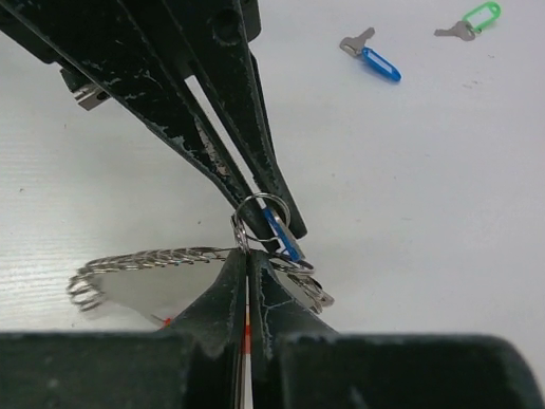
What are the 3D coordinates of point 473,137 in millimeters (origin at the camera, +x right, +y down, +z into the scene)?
(193, -64, 404)

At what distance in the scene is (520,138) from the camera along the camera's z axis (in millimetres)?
420

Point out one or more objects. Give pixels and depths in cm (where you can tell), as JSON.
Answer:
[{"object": "silver keyring", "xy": [261, 215]}, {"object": "silver coil", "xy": [133, 265]}, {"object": "blue key", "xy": [283, 237], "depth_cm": 14.1}]

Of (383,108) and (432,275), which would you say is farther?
(383,108)

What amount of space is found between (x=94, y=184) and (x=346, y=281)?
196 mm

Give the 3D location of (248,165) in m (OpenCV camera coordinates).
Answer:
(-0.008, -0.012, 0.130)

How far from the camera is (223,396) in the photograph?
0.05 metres

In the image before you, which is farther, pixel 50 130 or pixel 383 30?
pixel 383 30

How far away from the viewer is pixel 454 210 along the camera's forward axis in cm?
36.1

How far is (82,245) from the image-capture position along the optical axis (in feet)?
0.88

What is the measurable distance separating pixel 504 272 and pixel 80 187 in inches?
13.40

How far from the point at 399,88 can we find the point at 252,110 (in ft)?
1.06

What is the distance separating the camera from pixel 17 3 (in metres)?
0.08

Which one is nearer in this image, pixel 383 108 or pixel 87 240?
pixel 87 240

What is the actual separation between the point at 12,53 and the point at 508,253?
1.436ft

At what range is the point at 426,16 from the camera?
463 mm

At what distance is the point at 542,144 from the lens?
0.42 meters

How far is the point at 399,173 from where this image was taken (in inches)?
14.25
